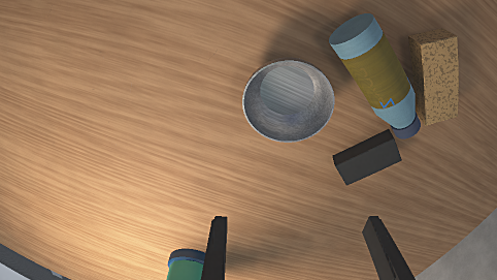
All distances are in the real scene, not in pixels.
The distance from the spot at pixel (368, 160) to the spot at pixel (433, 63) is 4.9 in.
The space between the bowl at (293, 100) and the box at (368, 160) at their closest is 2.3 in.
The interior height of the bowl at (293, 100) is 1.0 in.
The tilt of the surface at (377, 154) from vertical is 90°.
